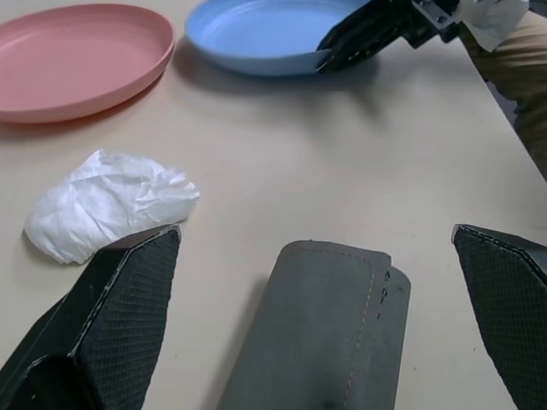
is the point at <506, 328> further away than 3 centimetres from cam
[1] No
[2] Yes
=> 2
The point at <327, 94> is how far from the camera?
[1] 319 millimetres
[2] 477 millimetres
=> 1
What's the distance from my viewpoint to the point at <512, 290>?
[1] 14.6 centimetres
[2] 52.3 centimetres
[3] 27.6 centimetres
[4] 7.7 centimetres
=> 4
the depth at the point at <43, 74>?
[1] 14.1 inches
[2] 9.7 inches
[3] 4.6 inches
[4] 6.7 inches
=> 1
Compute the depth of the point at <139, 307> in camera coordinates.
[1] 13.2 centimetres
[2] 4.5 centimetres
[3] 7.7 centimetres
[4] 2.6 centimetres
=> 3
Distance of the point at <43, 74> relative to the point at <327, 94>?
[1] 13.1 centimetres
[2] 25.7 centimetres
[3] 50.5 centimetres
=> 2
